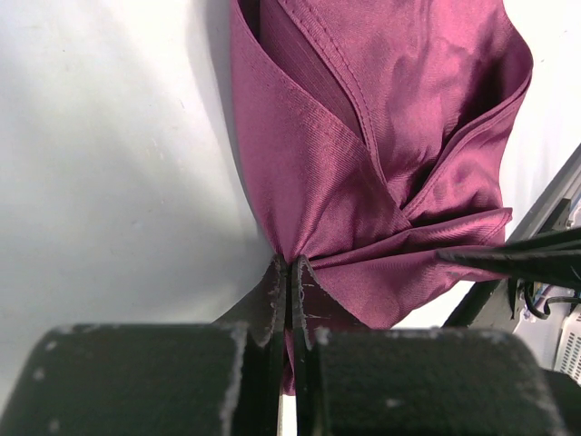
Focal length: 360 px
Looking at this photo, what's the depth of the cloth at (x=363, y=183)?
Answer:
16.2cm
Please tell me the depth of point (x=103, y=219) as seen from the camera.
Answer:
10.4cm
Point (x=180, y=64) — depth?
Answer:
10.9cm
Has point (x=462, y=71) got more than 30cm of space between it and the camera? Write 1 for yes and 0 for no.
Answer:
0
